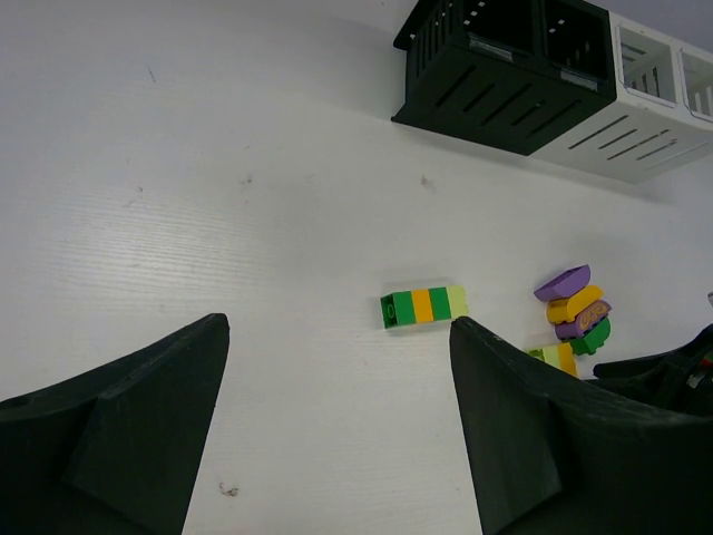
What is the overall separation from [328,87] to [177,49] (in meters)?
0.152

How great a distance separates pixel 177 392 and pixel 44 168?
0.351 meters

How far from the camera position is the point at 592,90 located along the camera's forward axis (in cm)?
41.3

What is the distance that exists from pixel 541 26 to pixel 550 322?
0.308 metres

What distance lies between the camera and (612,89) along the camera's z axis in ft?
1.386

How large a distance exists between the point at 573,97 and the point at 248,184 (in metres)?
0.328

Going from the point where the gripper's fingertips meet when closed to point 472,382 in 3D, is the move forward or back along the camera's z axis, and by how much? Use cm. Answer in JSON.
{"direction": "back", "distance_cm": 3.0}

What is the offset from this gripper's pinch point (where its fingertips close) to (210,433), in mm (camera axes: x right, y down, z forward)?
(-112, 115, 210)

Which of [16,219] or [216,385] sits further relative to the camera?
[16,219]

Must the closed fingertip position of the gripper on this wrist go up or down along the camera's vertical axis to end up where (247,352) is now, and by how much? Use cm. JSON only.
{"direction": "down", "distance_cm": 5.2}

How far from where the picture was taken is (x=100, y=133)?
380 mm

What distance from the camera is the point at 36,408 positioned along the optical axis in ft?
0.226

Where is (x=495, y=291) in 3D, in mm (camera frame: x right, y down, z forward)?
(159, 19, 482)

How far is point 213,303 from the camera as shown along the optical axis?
382mm

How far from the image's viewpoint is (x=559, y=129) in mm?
479

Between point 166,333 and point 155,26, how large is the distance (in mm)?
297

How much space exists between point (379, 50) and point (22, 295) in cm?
43.1

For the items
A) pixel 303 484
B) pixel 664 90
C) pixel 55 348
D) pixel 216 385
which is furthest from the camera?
pixel 664 90

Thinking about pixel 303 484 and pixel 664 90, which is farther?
pixel 664 90

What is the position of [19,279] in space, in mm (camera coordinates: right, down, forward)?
(-261, 4, 337)

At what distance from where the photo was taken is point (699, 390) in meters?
0.330

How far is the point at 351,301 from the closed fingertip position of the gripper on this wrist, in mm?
275

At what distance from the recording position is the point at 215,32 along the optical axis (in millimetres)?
436

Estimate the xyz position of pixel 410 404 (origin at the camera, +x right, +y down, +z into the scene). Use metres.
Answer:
(0.057, 0.126, 0.422)

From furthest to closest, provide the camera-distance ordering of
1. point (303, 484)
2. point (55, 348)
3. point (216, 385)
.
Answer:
point (303, 484) > point (55, 348) > point (216, 385)

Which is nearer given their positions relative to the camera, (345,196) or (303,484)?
(303,484)

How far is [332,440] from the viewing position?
391mm
